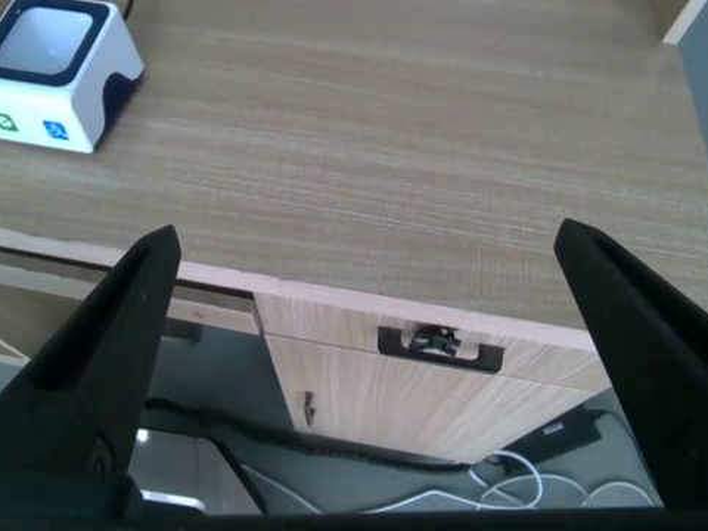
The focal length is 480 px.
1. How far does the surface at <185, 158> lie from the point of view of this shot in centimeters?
38.8
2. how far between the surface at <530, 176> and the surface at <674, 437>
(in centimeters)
35.5
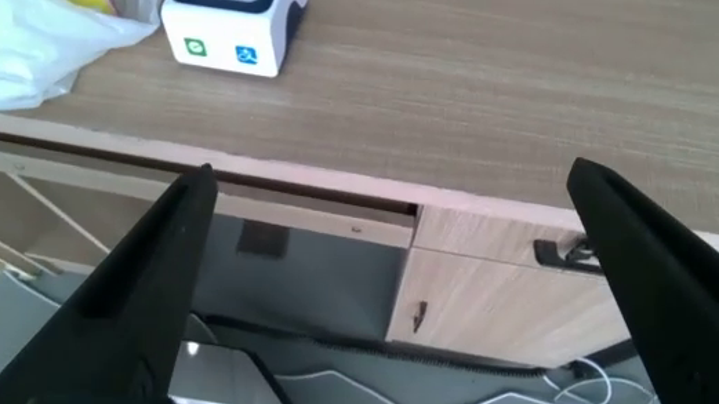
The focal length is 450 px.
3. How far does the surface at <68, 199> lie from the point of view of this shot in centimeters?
64.2
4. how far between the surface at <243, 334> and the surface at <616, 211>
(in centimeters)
95.2
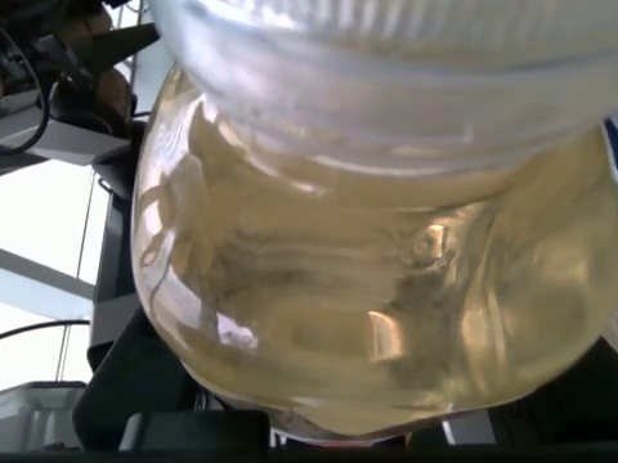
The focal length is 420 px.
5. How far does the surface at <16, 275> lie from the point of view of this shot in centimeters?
161.7
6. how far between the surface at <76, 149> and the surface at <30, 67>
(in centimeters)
9.1
